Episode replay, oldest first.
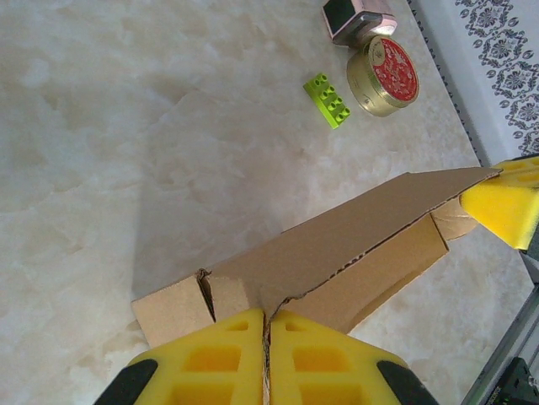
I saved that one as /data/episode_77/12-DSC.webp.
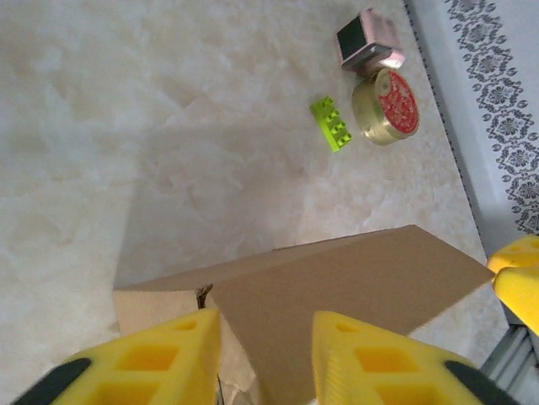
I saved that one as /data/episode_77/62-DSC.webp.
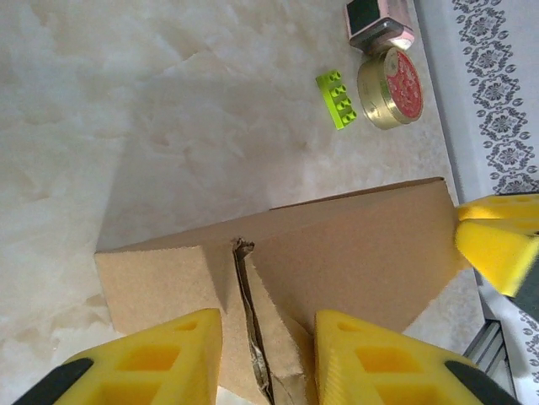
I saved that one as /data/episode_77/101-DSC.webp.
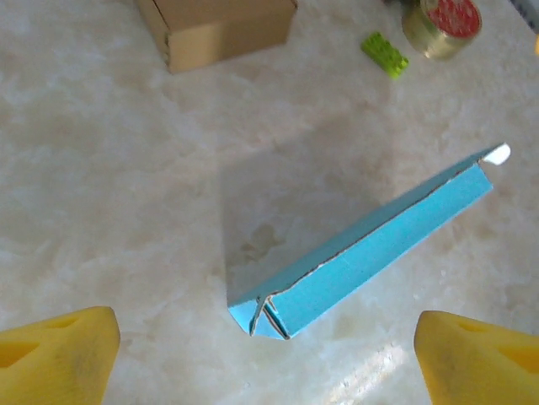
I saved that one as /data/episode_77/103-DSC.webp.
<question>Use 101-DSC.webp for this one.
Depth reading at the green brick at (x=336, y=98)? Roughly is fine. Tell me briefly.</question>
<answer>The depth is 38 centimeters.</answer>
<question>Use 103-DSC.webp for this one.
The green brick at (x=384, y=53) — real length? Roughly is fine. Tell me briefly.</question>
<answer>around 6 centimeters</answer>
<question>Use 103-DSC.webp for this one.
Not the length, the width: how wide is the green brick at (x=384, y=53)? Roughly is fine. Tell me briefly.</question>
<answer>Around 3 centimeters across.</answer>
